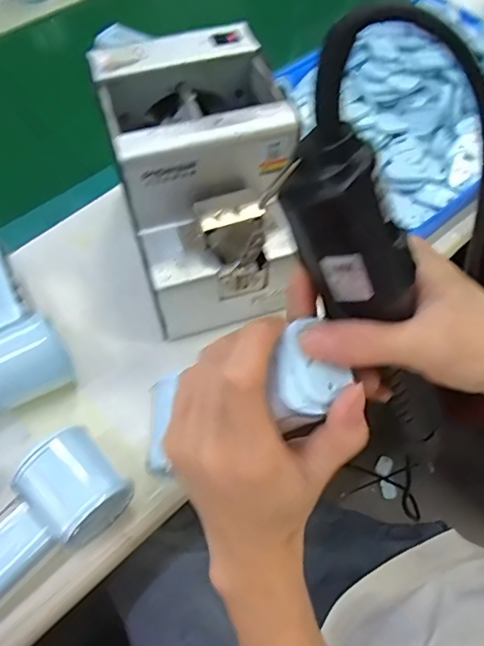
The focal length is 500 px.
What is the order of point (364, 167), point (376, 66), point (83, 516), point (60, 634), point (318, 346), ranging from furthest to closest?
point (60, 634) > point (376, 66) > point (83, 516) > point (318, 346) > point (364, 167)

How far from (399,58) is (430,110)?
0.070m

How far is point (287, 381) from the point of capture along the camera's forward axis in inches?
8.58

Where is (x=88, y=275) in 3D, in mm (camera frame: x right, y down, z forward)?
(-134, -41, 437)

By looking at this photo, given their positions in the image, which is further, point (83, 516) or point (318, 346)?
point (83, 516)

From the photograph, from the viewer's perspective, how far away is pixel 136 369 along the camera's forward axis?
0.403 metres

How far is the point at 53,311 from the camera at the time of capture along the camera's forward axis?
0.421 meters

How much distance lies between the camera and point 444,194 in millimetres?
475

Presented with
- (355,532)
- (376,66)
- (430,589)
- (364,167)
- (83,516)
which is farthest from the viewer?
(376,66)

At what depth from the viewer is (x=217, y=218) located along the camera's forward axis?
1.134 ft

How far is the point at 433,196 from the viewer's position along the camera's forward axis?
477 millimetres

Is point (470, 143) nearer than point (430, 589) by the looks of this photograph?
No

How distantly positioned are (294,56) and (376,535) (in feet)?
5.306

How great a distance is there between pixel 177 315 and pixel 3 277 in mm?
146

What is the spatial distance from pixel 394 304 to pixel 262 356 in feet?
0.209

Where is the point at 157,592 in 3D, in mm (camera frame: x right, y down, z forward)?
(-73, 230, 428)

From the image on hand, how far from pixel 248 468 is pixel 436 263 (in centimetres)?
13.1

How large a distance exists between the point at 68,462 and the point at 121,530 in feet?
0.215

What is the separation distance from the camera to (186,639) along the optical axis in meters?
0.403

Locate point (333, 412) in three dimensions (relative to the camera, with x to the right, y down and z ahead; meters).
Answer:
(0.040, 0.039, 0.220)

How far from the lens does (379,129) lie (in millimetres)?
495

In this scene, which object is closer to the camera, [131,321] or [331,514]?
[131,321]

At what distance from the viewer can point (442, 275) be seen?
0.238m
